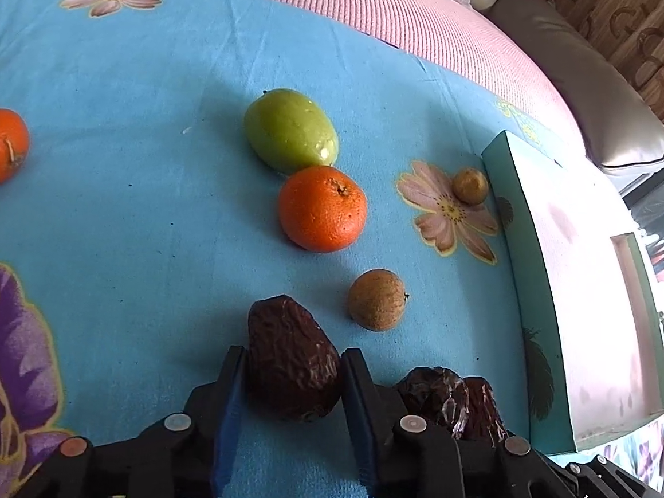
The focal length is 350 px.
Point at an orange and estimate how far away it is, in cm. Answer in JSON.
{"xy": [321, 205], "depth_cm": 13.9}
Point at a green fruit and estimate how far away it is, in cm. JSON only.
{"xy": [289, 130], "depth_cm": 15.3}
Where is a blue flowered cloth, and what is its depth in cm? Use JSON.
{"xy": [82, 290], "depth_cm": 11.6}
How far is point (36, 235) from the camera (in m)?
0.118
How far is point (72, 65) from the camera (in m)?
0.160
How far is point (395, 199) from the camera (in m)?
0.193
